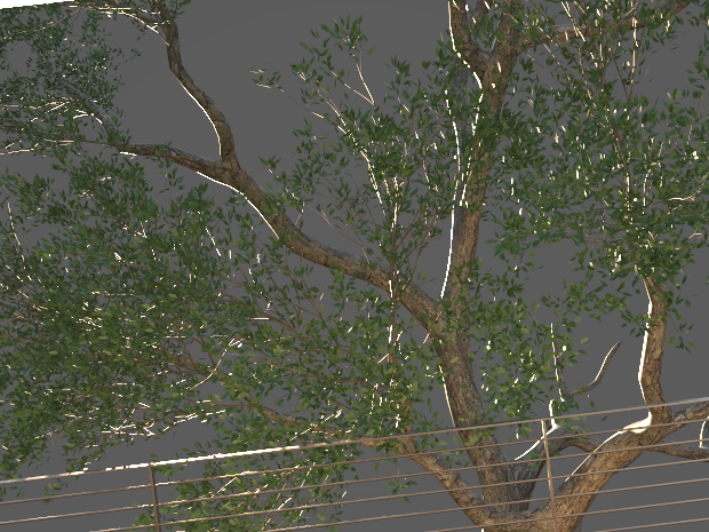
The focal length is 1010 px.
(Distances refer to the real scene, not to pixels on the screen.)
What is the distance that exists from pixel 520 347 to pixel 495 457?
5.35 meters

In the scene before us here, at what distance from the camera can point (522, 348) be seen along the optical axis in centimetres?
711

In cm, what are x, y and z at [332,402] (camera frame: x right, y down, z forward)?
(-16, 99, 740)

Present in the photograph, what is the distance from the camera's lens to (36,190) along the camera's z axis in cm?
940

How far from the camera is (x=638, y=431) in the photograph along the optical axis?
1004cm

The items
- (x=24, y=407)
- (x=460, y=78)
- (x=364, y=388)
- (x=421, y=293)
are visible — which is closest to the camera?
(x=364, y=388)

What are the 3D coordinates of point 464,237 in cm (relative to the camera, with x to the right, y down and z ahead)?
(135, -35, 1226)

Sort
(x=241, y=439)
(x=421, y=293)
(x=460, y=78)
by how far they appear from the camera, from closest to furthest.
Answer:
(x=241, y=439)
(x=421, y=293)
(x=460, y=78)

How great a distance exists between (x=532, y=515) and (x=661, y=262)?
17.2 feet

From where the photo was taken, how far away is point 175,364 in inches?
394

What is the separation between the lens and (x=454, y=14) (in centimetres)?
1100

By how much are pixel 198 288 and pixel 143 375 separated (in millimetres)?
2154

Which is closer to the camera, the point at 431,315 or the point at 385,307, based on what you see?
the point at 385,307

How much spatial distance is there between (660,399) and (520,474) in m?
3.24

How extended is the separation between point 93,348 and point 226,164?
120 inches

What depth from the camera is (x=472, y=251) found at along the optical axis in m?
12.3

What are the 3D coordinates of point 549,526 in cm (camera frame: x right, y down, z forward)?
(212, 285, 1080)

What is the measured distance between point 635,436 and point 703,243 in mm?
4626

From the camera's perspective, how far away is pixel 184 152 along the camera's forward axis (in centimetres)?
1154

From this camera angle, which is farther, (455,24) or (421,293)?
(421,293)

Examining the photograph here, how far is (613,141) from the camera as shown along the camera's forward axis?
7.52 m

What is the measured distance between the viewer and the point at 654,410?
9444 millimetres

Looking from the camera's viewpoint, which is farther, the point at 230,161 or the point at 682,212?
the point at 230,161
